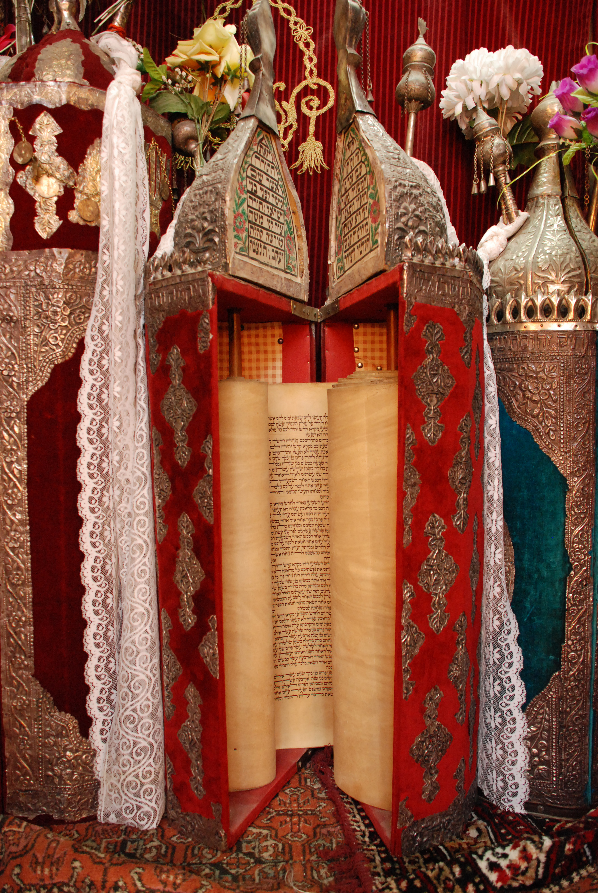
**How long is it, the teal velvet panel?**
34.2cm

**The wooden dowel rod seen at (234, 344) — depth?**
78.6cm

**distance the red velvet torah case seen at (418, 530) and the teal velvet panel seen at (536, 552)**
21.3cm

